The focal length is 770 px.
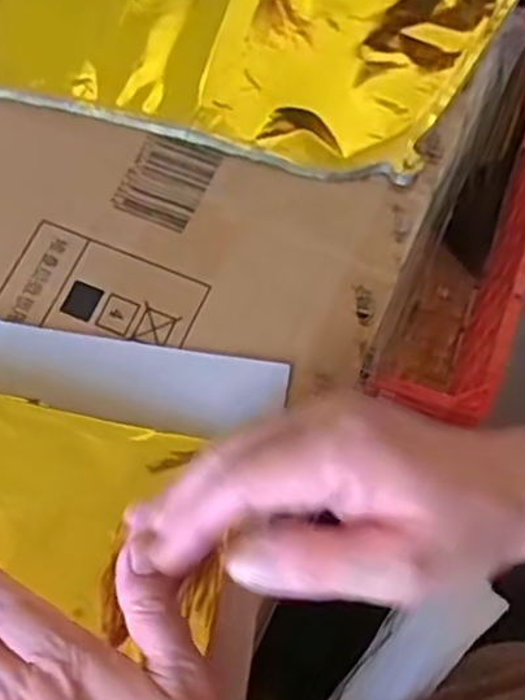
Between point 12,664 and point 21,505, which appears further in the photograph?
point 21,505

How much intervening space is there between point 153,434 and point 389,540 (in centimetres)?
12.6

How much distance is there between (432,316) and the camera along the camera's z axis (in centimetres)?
83.2

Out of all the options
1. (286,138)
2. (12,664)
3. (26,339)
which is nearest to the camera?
(12,664)

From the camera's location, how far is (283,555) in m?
0.248

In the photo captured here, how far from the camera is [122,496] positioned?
31.6 cm

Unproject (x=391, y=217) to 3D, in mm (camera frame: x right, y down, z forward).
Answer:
(62, -61, 415)

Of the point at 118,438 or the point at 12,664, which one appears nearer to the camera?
the point at 12,664

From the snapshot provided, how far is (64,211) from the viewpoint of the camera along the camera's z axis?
392mm

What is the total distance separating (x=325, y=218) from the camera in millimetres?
410

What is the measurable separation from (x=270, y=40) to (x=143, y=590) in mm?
319

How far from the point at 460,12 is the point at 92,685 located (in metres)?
0.409

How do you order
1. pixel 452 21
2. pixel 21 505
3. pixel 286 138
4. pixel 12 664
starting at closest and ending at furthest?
pixel 12 664 → pixel 21 505 → pixel 286 138 → pixel 452 21

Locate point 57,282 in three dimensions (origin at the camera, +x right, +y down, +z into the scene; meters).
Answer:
(-0.098, -0.031, 0.372)

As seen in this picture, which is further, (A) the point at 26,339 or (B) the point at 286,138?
(B) the point at 286,138

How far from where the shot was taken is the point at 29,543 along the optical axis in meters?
0.303

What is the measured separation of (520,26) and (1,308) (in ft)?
1.088

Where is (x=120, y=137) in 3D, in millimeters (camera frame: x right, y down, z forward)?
(-75, -106, 420)

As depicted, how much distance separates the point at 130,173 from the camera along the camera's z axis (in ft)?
1.342

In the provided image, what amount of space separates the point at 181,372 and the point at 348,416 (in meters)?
0.117

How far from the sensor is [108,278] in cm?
37.7

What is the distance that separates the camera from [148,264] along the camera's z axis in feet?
1.262

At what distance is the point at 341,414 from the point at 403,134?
0.710 feet
